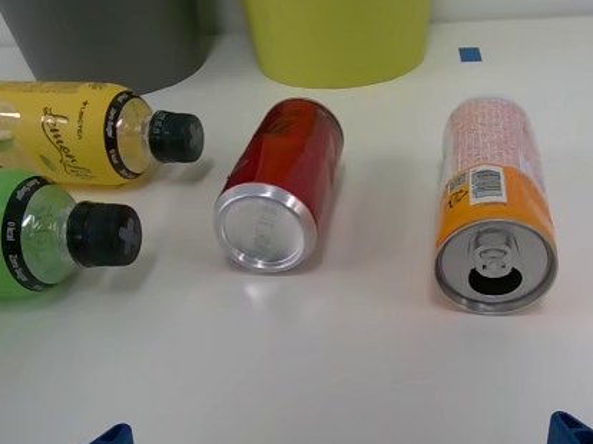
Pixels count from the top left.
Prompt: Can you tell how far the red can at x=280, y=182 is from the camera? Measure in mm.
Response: roughly 259 mm

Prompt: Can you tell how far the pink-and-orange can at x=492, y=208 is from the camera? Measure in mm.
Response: roughly 230 mm

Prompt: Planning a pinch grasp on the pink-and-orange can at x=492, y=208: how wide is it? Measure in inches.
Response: roughly 1.9 in

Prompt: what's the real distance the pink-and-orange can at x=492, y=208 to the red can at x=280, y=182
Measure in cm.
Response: roughly 9.6 cm

